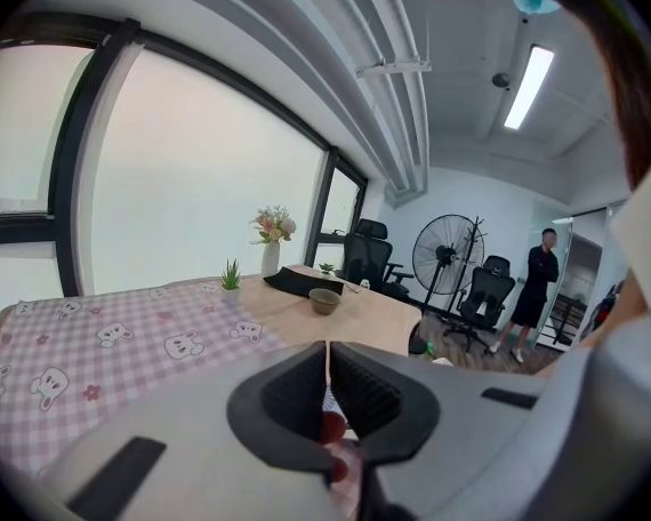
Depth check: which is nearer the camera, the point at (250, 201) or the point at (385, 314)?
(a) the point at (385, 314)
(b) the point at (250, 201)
a
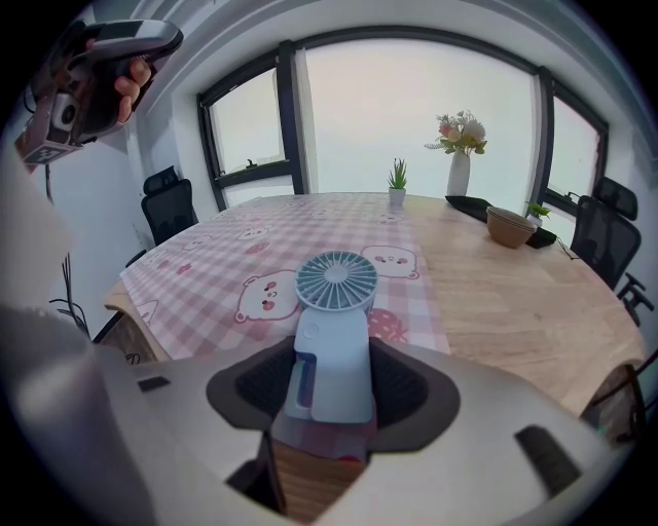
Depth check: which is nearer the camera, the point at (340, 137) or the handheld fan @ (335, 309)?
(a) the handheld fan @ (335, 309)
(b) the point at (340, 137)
a
